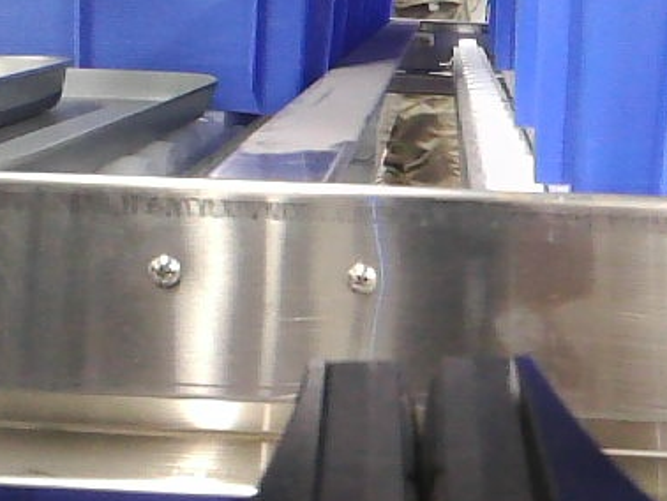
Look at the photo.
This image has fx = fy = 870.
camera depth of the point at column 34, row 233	0.256 m.
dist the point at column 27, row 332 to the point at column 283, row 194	0.083 m.
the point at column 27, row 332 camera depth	0.262 m.
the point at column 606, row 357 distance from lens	0.245 m.
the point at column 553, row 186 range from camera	0.291 m.
